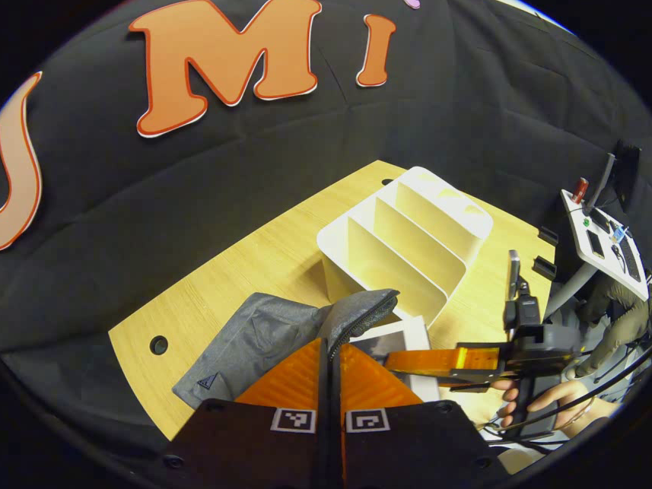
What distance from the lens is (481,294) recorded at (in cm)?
48.6

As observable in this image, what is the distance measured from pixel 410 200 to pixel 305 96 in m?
0.361

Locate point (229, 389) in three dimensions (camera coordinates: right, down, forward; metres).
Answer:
(-0.174, 0.297, 0.340)

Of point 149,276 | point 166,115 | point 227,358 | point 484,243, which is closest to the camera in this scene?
point 166,115

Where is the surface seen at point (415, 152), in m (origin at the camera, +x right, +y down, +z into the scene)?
(0.452, -0.533, 1.099)

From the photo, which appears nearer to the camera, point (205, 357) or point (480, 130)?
point (205, 357)

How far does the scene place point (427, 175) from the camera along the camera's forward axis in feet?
1.731

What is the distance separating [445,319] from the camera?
456mm

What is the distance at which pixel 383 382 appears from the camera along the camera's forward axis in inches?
3.57

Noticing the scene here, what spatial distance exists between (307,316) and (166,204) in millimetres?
380

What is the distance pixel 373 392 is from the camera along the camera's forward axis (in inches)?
3.32

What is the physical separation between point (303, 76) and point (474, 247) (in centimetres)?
55.6

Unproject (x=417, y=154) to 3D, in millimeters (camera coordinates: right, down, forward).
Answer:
(474, -535, 1122)

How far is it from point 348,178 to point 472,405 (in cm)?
86.8

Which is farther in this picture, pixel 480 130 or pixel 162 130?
pixel 480 130

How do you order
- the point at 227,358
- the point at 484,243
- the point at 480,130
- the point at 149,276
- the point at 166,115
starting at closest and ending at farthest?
the point at 166,115 < the point at 227,358 < the point at 149,276 < the point at 484,243 < the point at 480,130

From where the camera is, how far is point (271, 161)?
548 millimetres

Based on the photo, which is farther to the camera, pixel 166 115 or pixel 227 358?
pixel 227 358

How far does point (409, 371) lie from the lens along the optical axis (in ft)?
0.712

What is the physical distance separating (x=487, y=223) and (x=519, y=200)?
0.949 meters

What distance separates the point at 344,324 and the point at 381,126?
0.843m

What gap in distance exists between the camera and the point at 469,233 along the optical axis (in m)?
0.434

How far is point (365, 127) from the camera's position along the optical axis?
712 millimetres
